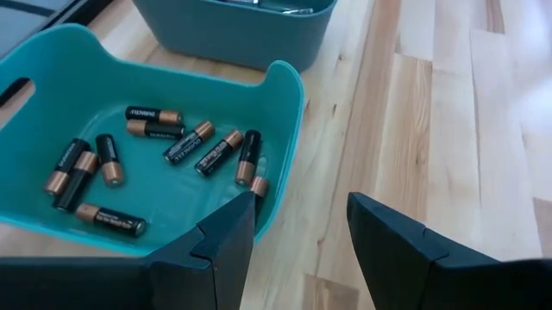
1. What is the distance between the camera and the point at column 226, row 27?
25.3 centimetres
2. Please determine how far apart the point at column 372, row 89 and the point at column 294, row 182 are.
13.7 centimetres
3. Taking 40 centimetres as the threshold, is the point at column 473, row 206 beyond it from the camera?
no
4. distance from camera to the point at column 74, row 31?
21.2 centimetres
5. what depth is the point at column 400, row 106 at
28.4 centimetres
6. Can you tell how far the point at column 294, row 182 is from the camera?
23.8 centimetres
